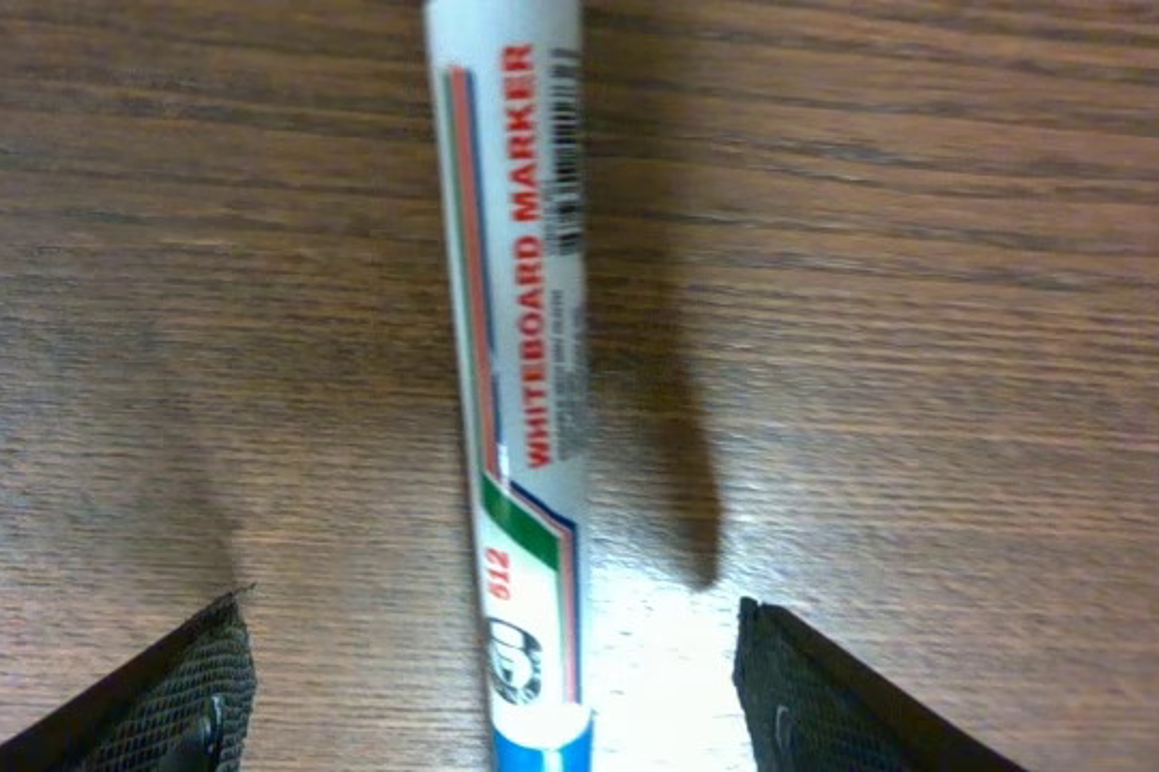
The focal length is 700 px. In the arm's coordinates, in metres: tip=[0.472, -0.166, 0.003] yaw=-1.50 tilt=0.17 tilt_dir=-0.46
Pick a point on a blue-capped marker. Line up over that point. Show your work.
Blue-capped marker: pixel (503, 41)
Spot straight below the gripper: (498, 639)
Offset right in the image ≈ -0.001 m
Offset up in the image ≈ 0.073 m
Image right, in the arm's axes = (cos(yaw), sin(yaw)) = (cos(-1.50), sin(-1.50)) = (0.071, -0.997)
Image up, in the arm's axes = (-sin(yaw), cos(yaw)) = (0.997, 0.071)
Move = offset right × image right + offset up × image up = -0.001 × (0.071, -0.997) + 0.073 × (0.997, 0.071) = (0.073, 0.006) m
Goal = tip + move = (0.472, -0.166) + (0.073, 0.006) = (0.545, -0.160) m
Distance to move = √(0.073² + 0.006²) = 0.073 m
Lined up before moving (within 0.02 m)? 0.073 ≥ 0.02, so no
